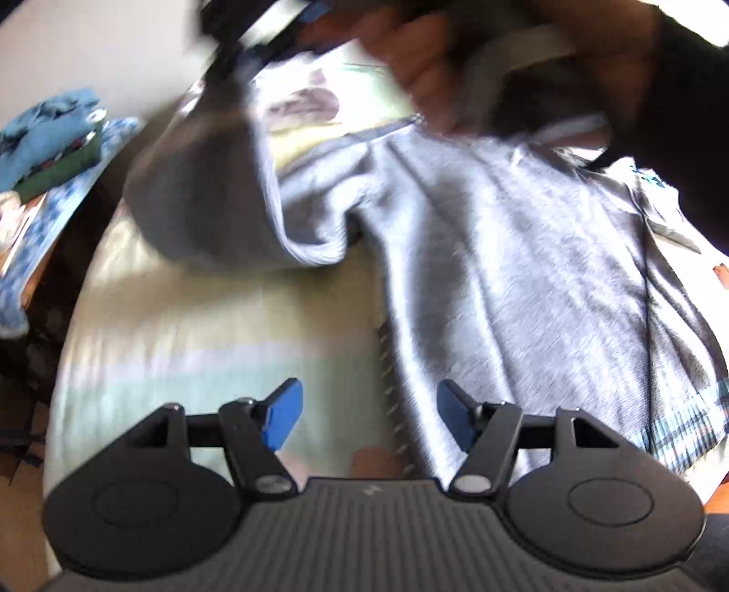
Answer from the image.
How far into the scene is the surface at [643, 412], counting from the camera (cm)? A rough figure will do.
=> 19 cm
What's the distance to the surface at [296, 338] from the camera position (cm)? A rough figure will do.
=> 21 cm
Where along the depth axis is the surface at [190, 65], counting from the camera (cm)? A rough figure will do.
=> 46 cm
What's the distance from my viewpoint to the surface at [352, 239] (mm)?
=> 257 mm
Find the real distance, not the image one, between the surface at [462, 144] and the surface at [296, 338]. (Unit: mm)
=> 307 mm
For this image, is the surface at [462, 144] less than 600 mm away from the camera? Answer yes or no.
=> yes
